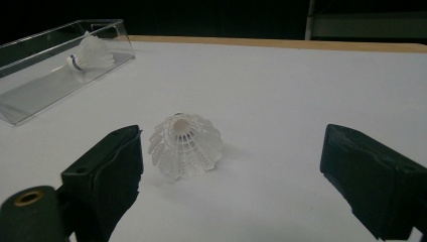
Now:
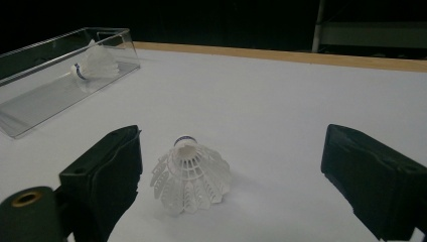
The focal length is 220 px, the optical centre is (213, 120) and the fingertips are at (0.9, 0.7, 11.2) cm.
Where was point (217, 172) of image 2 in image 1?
[210, 142]
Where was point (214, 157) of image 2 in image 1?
[206, 129]
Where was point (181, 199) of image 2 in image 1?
[177, 168]
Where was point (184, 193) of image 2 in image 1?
[180, 163]
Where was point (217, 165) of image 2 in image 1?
[209, 136]
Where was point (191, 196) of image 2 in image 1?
[187, 165]
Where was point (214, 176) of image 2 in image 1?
[207, 147]
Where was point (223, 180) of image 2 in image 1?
[215, 149]
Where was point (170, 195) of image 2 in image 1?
[167, 163]
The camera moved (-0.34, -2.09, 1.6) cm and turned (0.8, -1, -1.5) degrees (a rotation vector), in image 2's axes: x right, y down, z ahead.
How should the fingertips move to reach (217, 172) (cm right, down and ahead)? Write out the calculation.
In image 1: (210, 142)
Lens distortion: small
With the camera's turn undone = (210, 142) rotated by (-0.8, 1, 1.5) degrees = (213, 145)
Disparity in y = 145 - 172 = -27 px
Pixels from centre = 145 - 120 = 25 px
Depth = (focal length · move down - pixels from centre · move ahead) / disparity = (220 · (-2.09) - 25 · 1.6) / (-27) = (-459.8 - 40) / (-27) = -499.8 / (-27) = 18.5 cm
Right of the camera = (x - centre x) · depth / focal length = (217 - 213) · 18.5 / 220 = 0.3 cm
Down from the camera = (y - centre y) · depth / focal length = (172 - 120) · 18.5 / 220 = 4.4 cm
From the fingertips = (right, down, depth) - fingertips = (0.3, 4.4, 18.5) - (0.9, 0.7, 11.2) = (-0.6, 3.7, 7.3) cm
Is that point where the fingertips would close? no
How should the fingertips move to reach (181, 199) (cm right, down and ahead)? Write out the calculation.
In image 1: (177, 168)
Lens distortion: small
With the camera's turn undone = (177, 168) rotated by (-0.8, 1, 1.5) degrees = (180, 170)
Disparity in y = 170 - 199 = -29 px
Pixels from centre = 170 - 120 = 50 px
Depth = (focal length · move down - pixels from centre · move ahead) / disparity = (220 · (-2.09) - 50 · 1.6) / (-29) = (-459.8 - 80) / (-29) = -539.8 / (-29) = 18.6 cm
Right of the camera = (x - centre x) · depth / focal length = (181 - 213) · 18.6 / 220 = -2.7 cm
Down from the camera = (y - centre y) · depth / focal length = (199 - 120) · 18.6 / 220 = 6.7 cm
From the fingertips = (right, down, depth) - fingertips = (-2.7, 6.7, 18.6) - (0.9, 0.7, 11.2) = (-3.6, 6.0, 7.4) cm
Is that point where the fingertips would close? no
